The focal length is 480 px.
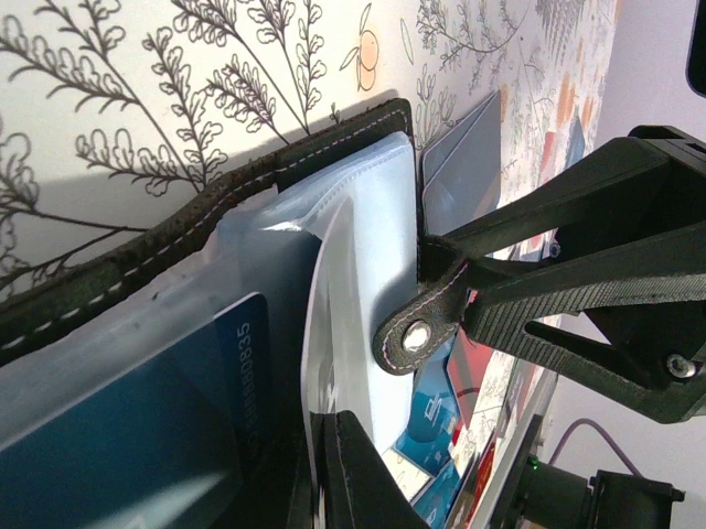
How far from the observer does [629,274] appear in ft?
0.420

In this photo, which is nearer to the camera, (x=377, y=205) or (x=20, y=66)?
(x=20, y=66)

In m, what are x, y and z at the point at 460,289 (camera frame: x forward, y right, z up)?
(0.141, 0.030, -0.007)

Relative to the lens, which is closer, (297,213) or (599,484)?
(297,213)

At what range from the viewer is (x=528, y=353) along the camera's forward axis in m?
0.143

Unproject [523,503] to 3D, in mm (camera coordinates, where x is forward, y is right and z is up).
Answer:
(504, 174, -245)

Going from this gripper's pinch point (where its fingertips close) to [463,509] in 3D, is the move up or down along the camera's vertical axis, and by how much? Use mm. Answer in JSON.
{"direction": "down", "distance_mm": 133}

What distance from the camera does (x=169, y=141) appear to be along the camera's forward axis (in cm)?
6.9

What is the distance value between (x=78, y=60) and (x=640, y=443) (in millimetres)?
905

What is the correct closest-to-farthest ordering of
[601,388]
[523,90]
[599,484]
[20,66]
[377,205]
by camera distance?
[20,66], [377,205], [601,388], [523,90], [599,484]

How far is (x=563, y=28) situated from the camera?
31.1cm

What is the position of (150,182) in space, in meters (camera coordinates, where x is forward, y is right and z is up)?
(0.068, -0.030, 0.012)

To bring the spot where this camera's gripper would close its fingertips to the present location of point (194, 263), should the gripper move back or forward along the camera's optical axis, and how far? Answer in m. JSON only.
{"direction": "back", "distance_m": 0.020}

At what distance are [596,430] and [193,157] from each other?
2.866 feet

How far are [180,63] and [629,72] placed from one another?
72.2 cm

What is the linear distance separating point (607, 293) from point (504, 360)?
0.247 metres

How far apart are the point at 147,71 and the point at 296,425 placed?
0.062m

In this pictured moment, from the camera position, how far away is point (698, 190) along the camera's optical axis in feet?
0.499

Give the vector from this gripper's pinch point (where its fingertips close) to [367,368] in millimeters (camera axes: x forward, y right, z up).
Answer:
(36, 10, 6)

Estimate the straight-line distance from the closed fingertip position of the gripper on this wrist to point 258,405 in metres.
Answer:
0.014

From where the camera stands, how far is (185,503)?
0.267ft

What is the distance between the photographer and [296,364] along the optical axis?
4.10 inches

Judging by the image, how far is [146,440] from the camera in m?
0.071

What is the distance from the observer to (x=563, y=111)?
37.2 cm

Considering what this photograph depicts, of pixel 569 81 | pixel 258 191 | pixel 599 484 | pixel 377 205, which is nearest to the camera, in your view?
pixel 258 191

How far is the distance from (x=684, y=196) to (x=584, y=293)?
0.058 meters

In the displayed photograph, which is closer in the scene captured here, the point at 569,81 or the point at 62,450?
the point at 62,450
